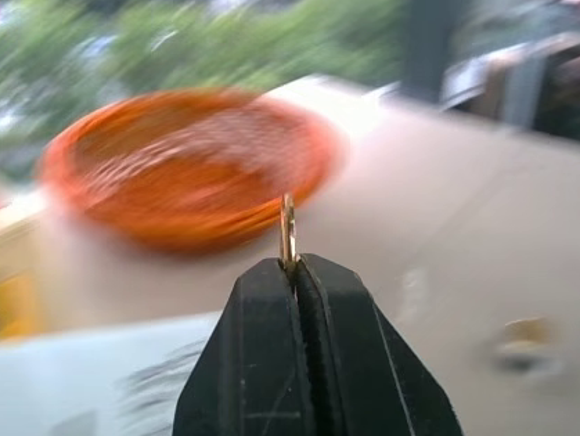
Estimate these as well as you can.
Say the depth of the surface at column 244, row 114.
594 mm
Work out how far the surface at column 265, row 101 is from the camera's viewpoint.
597 mm
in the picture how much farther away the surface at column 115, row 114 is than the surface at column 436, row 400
472 mm
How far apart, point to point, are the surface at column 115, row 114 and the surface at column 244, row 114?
137 mm
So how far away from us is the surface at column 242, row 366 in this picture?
65 mm
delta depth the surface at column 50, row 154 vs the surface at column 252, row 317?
406 mm
